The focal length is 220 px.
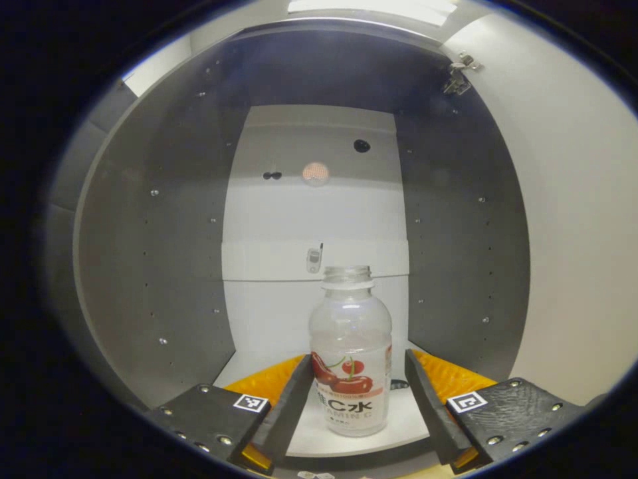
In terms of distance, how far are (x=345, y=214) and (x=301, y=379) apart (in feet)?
1.135

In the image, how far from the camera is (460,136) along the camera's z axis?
0.697 ft

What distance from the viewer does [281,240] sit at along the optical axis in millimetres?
394

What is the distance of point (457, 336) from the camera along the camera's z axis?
0.733 ft

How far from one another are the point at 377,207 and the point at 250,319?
35.7 centimetres

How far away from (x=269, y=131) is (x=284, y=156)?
9.3 cm

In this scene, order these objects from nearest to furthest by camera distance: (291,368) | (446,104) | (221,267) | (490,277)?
(291,368) → (490,277) → (446,104) → (221,267)

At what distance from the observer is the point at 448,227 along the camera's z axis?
0.878 ft

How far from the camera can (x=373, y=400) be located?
0.359 ft

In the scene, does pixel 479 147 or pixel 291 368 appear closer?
pixel 291 368

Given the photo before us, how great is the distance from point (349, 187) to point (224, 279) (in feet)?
1.054

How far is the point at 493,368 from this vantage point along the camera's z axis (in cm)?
13.7

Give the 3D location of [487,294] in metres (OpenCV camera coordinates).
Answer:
(0.191, 0.073, 0.180)

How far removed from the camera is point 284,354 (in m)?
0.361

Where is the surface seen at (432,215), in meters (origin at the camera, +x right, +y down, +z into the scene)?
(0.185, -0.045, 0.309)

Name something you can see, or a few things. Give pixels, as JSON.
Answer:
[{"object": "cabinet door", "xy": [595, 233]}, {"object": "clear plastic bottle", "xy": [350, 346]}, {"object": "white cabinet floor", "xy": [316, 436]}]

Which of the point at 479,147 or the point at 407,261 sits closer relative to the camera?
the point at 479,147

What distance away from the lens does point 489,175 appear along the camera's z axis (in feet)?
0.571
